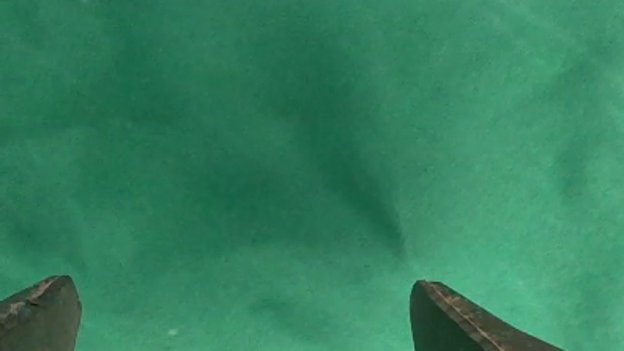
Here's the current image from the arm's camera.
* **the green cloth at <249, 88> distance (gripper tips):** 4.9 cm
